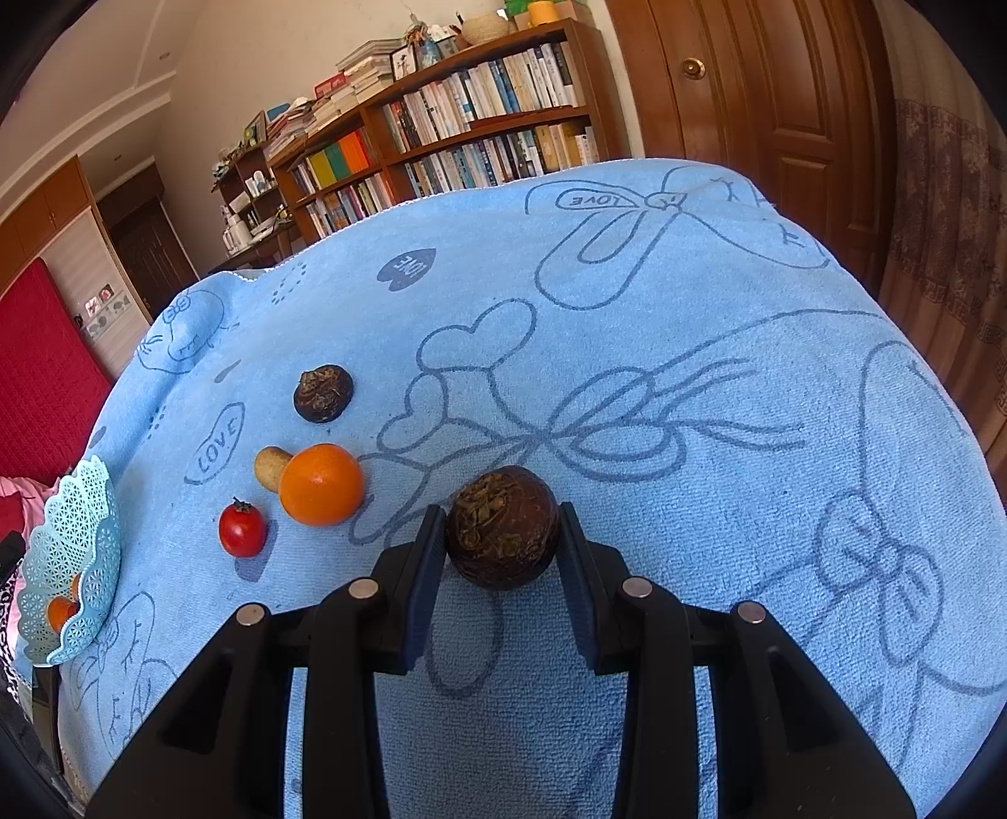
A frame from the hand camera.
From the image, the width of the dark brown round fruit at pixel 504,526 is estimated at 3.3 centimeters.
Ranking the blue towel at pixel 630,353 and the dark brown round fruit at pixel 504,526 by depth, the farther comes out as the blue towel.
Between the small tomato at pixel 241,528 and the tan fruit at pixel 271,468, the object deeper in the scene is the tan fruit.
